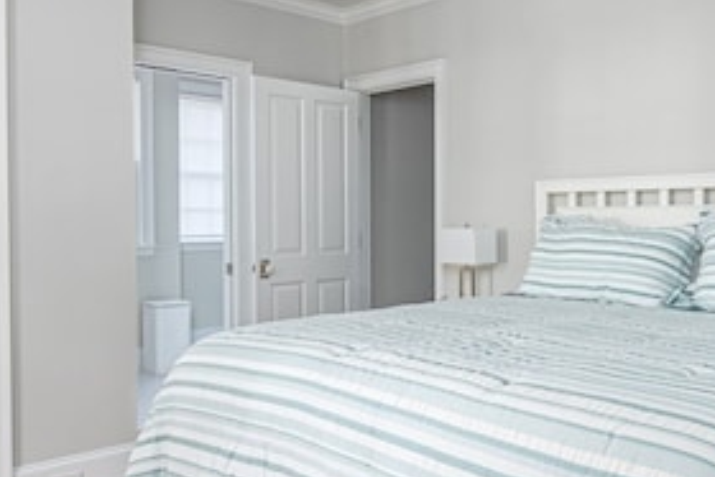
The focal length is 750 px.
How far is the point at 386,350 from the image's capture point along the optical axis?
1.99m

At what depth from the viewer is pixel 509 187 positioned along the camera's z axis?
430cm

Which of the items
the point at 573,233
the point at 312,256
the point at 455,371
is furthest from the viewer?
the point at 312,256

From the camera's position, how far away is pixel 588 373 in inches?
63.9

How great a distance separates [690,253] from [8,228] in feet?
9.38

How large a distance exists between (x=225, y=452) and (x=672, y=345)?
1270 mm

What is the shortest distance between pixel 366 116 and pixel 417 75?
0.73 meters

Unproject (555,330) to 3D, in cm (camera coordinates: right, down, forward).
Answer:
(63, 29, 232)

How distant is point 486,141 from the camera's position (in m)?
4.43

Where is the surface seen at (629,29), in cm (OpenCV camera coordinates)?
(138, -106, 361)

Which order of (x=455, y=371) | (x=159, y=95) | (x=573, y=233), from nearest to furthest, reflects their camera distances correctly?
(x=455, y=371), (x=573, y=233), (x=159, y=95)

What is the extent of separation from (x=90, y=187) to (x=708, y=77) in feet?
9.46

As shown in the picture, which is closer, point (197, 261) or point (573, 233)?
point (573, 233)

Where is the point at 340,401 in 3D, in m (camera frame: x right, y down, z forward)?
(-0.03, 0.39, 1.85)

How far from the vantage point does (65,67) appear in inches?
143

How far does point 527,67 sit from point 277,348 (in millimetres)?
2624

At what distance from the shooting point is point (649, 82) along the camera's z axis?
3.54 metres

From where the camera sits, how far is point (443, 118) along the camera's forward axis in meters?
4.68

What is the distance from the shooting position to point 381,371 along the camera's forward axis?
1831mm

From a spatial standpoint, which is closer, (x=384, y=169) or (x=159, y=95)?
(x=384, y=169)

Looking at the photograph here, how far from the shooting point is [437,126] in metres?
4.73

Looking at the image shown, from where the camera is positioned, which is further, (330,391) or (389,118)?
(389,118)

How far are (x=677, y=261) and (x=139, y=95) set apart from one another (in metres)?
5.35
